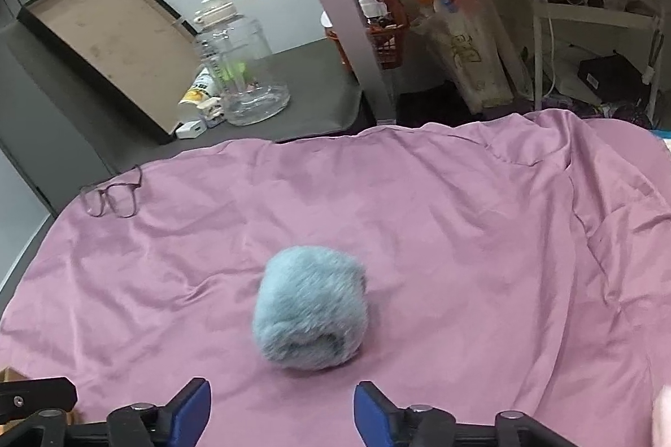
To pick up the fluffy blue soft toy, how wide is it across? Answer: 7.6 cm
what depth is the fluffy blue soft toy at Answer: 26.5 cm
